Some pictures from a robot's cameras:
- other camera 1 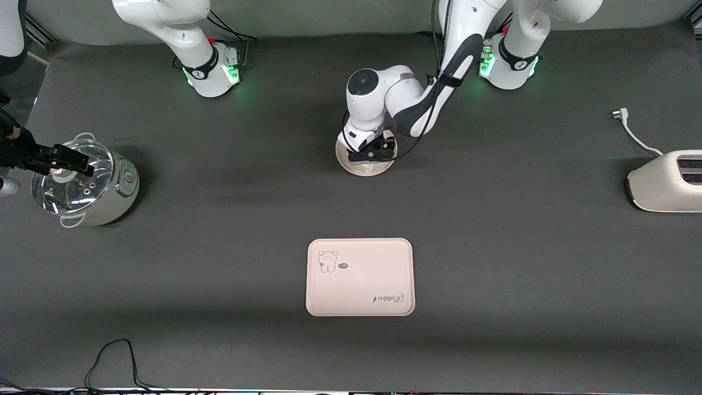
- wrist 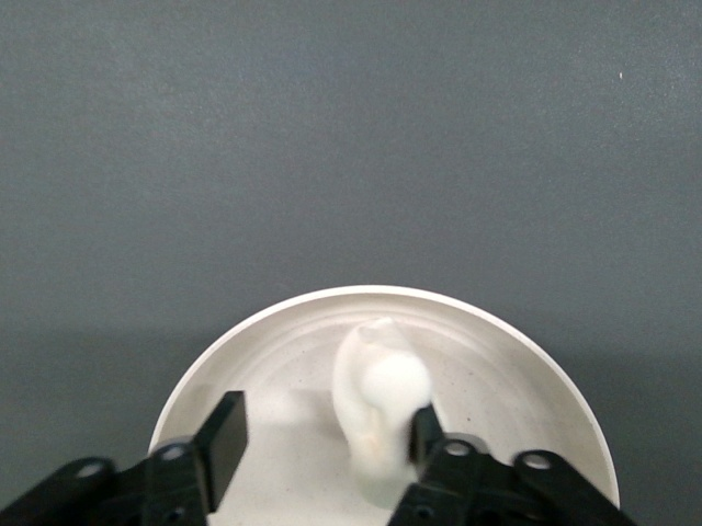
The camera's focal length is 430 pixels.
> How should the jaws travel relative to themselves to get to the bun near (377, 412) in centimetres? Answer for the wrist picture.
1.8 right; 1.3 up; 1.6 back
